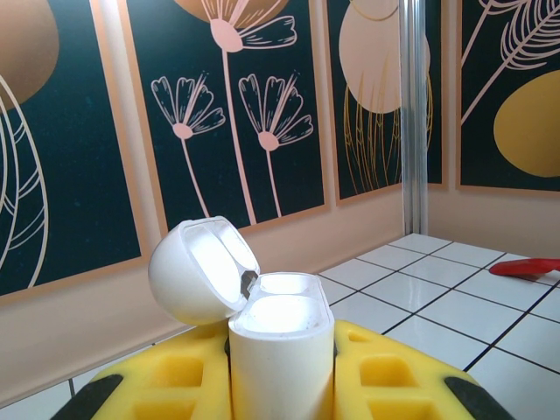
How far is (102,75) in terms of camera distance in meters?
0.429

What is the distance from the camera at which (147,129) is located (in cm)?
46.9

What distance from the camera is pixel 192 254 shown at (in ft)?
0.244

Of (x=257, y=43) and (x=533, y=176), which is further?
(x=533, y=176)

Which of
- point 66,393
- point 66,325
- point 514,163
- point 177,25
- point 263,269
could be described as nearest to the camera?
point 66,393

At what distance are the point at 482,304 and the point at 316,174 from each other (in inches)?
13.51

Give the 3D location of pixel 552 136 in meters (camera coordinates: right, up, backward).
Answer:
(0.478, 0.132, -0.598)

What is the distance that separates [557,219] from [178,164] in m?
0.658

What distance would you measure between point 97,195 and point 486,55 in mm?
718

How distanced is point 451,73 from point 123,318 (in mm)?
756

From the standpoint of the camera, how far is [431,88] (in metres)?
0.749

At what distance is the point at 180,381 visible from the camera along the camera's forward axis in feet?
0.225

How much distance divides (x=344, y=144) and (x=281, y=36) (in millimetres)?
234

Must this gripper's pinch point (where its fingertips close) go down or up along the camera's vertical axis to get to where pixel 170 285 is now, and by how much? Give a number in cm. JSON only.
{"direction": "up", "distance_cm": 1.9}

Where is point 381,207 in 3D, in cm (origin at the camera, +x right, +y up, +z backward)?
(23.5, 0.9, -78.7)

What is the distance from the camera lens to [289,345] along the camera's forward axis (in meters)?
0.060

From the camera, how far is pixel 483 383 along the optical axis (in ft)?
1.123

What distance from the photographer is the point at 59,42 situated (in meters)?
0.399

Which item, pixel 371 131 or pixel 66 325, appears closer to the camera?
pixel 66 325

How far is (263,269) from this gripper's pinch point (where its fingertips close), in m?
0.523

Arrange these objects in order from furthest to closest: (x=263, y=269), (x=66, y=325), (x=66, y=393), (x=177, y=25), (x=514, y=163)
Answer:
(x=514, y=163) → (x=263, y=269) → (x=177, y=25) → (x=66, y=325) → (x=66, y=393)

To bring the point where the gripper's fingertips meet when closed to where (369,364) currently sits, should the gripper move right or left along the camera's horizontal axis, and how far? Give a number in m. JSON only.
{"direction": "right", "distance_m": 0.017}

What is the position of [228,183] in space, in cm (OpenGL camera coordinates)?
(-7.9, 4.6, -55.2)

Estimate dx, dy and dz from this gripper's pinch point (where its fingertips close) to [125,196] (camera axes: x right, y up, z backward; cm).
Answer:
(-20.7, 5.5, -36.9)

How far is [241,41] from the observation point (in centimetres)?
53.2

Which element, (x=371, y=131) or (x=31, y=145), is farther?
(x=371, y=131)

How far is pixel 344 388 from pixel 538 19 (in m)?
0.759
